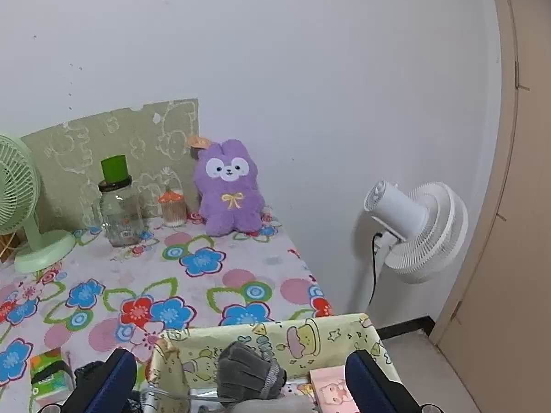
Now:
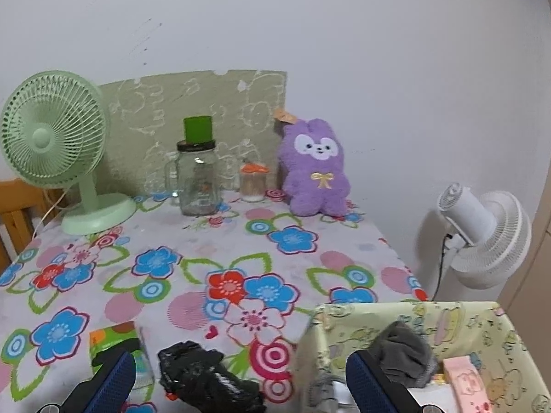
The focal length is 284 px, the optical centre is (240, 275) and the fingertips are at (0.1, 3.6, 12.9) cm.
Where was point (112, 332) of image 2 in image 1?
[45, 357]
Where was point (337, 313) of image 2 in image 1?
[177, 337]
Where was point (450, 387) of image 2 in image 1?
[312, 397]
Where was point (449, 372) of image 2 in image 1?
[315, 383]
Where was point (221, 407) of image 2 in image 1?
[121, 412]
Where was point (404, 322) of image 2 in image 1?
[244, 341]
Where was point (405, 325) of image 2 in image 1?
[242, 345]
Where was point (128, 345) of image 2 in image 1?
[56, 366]
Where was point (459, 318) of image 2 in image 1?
[313, 333]
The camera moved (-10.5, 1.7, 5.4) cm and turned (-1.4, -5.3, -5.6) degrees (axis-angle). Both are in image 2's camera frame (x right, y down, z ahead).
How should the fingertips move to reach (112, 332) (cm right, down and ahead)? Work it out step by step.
Match in image 1: (45, 357)
Lens distortion: too large to triangulate
Estimated depth ≈ 26.8 cm
Right of the camera ≈ -13.2 cm
Down from the camera ≈ 5.9 cm
From the fingertips = (right, down, depth) - fingertips = (-13.2, 5.9, 26.8) - (0.1, 3.6, 12.9) = (-13.3, 2.3, 13.9) cm
Is that point where the fingertips would close? no
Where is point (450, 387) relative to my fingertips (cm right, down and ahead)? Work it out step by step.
Match in image 1: (312, 397)
Lens distortion: too large to triangulate
Estimated depth ≈ 18.4 cm
Right of the camera ≈ 18.5 cm
Down from the camera ≈ 9.8 cm
From the fingertips = (right, down, depth) - fingertips = (18.5, 9.8, 18.4) - (0.1, 3.6, 12.9) = (18.4, 6.2, 5.5) cm
Is that point where the fingertips would close? no
